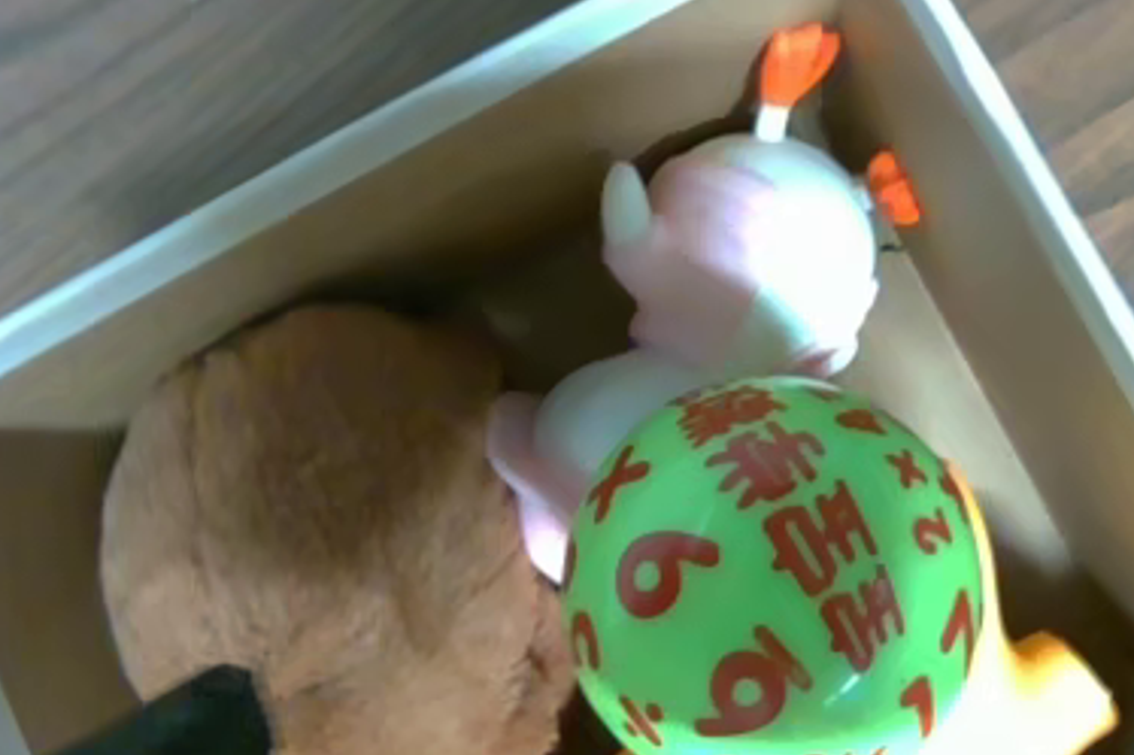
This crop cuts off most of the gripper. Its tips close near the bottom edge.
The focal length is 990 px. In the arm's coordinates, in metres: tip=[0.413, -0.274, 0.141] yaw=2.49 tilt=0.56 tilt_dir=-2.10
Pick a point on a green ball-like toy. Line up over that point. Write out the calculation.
Green ball-like toy: pixel (774, 598)
Spot straight below the gripper: (688, 672)
Error right in the picture ~ 0.011 m
Error up in the picture ~ 0.009 m
Picture right, in the arm's axes = (cos(yaw), sin(yaw)) = (cos(2.49), sin(2.49)) = (-0.795, 0.606)
Picture up, in the arm's axes = (-sin(yaw), cos(yaw)) = (-0.606, -0.795)
Move = error right * picture right + error up * picture up = 0.011 * (-0.795, 0.606) + 0.009 * (-0.606, -0.795) = (-0.014, 0.000) m
New position = tip + move = (0.413, -0.274) + (-0.014, 0.000) = (0.399, -0.274) m
Distance to move = sqrt((-0.014)**2 + 0.000**2) = 0.014 m
Lined up already (within 0.02 m)? 0.014 < 0.02, so yes
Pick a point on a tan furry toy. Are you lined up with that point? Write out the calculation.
Tan furry toy: pixel (316, 559)
Spot straight below the gripper: (688, 672)
Error right in the picture ~ -0.064 m
Error up in the picture ~ 0.009 m
Picture right, in the arm's axes = (cos(yaw), sin(yaw)) = (cos(2.49), sin(2.49)) = (-0.795, 0.606)
Picture up, in the arm's axes = (-sin(yaw), cos(yaw)) = (-0.606, -0.795)
Move = error right * picture right + error up * picture up = -0.064 * (-0.795, 0.606) + 0.009 * (-0.606, -0.795) = (0.045, -0.046) m
New position = tip + move = (0.413, -0.274) + (0.045, -0.046) = (0.458, -0.320) m
Distance to move = sqrt(0.045**2 + (-0.046)**2) = 0.064 m
Lined up (within 0.02 m)? 0.064 >= 0.02, so no
